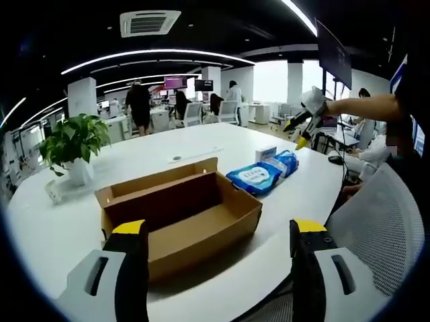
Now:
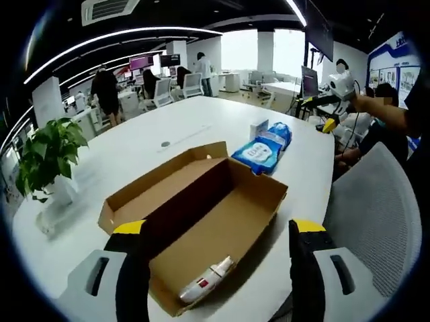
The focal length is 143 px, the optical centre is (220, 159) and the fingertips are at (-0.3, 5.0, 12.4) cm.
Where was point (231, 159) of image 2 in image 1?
[219, 173]
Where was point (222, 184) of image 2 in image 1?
[209, 196]
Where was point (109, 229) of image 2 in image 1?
[103, 203]
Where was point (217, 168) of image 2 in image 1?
[204, 178]
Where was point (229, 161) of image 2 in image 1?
[216, 175]
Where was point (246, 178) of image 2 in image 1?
[228, 192]
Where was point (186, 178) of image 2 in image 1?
[176, 182]
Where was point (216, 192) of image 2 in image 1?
[203, 201]
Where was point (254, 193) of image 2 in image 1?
[232, 207]
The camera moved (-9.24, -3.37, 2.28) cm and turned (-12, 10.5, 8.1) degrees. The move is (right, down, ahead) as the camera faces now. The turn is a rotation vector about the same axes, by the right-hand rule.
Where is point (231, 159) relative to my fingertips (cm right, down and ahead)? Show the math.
In image 1: (219, 173)
Lens distortion: small
Without the rotation = (219, 173) rotated by (12, -10.5, -8.1) degrees = (192, 145)
Parallax in x = 192 − 231 = -39 px
Pixels from centre = 192 − 220 = -28 px
Depth = (focal length × move right − pixels from centre × move ahead) ÷ parallax = (143 × (-9.24) − (-28) × 2.28) ÷ (-39) = (-1321.32 − (-63.84)) ÷ (-39) = -1257.48 ÷ (-39) = 32.2 cm
Right of the camera ≈ 2.6 cm
Down from the camera ≈ -0.1 cm
Offset = (right, down, depth) − fingertips = (2.6, -0.1, 32.2) − (-0.3, 5.0, 12.4) = (2.9, -5.1, 19.8) cm
Between the fingers? no
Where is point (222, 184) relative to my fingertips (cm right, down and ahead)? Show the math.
In image 1: (209, 196)
Lens distortion: small
Without the rotation = (209, 196) rotated by (12, -10.5, -8.1) degrees = (186, 169)
Parallax in x = 186 − 222 = -36 px
Pixels from centre = 186 − 220 = -34 px
Depth = (focal length × move right − pixels from centre × move ahead) ÷ parallax = (143 × (-9.24) − (-34) × 2.28) ÷ (-36) = (-1321.32 − (-77.52)) ÷ (-36) = -1243.8 ÷ (-36) = 34.5 cm
Right of the camera = (x − centre x) × depth ÷ focal length = (222 − 220) × 34.5 ÷ 143 = 0.5 cm
Down from the camera = (y − centre y) × depth ÷ focal length = (184 − 159) × 34.5 ÷ 143 = 6.0 cm
Offset = (right, down, depth) − fingertips = (0.5, 6.0, 34.5) − (-0.3, 5.0, 12.4) = (0.8, 1.0, 22.1) cm
Between the fingers? no
